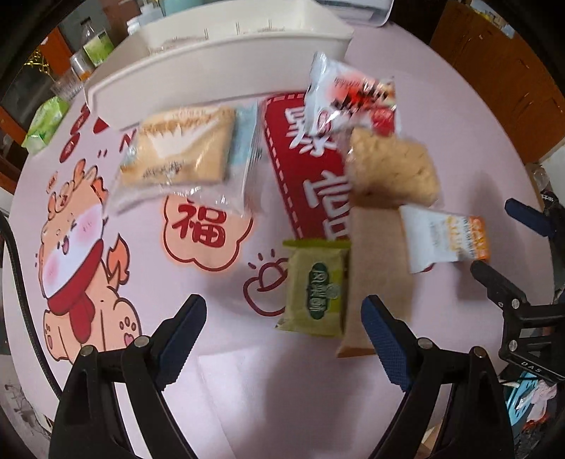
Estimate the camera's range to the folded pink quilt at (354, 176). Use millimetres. no folded pink quilt in view
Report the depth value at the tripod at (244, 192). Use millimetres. not in frame
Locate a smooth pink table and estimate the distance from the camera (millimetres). (247, 388), 137 millimetres
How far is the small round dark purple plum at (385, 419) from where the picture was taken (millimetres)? not in the image
